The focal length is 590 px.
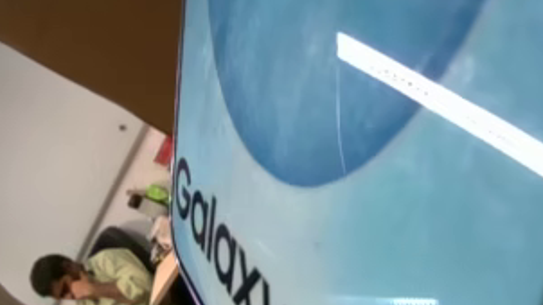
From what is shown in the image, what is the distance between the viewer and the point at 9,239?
281.2cm

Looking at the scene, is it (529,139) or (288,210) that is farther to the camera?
(288,210)

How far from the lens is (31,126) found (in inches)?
104.99

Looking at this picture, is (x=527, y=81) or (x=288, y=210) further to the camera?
(x=288, y=210)

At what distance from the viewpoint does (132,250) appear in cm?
278.3

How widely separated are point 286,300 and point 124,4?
78.6 cm

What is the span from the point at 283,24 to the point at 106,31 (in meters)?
0.80

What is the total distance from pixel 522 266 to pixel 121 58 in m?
0.83

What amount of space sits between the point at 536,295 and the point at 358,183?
0.02 metres

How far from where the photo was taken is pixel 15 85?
2.61 m

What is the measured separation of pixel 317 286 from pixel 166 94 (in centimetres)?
80.4

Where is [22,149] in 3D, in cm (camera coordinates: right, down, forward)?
(-115.9, -1.0, 269.4)

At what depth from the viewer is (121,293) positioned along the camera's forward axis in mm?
2639

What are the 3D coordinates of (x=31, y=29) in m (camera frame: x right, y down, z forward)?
(-0.331, -0.168, 0.814)

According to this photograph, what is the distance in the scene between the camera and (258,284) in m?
0.06

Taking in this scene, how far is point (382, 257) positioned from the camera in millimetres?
43

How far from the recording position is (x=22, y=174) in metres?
2.73

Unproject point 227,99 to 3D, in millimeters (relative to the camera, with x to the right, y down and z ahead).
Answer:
(-5, -6, 70)

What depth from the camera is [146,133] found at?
8.896ft

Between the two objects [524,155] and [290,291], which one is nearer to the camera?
[524,155]
